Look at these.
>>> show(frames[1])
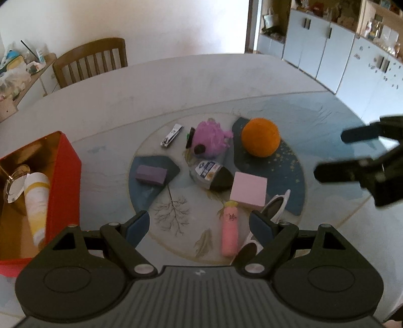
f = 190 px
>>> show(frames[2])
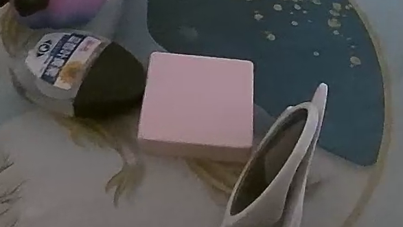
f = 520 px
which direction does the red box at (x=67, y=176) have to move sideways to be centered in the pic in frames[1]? right
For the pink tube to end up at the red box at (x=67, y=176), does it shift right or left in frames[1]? left
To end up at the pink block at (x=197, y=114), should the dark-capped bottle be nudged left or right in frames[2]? right
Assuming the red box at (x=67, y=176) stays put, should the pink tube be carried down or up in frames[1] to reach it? up
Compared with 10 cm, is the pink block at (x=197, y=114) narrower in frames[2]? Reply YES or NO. YES
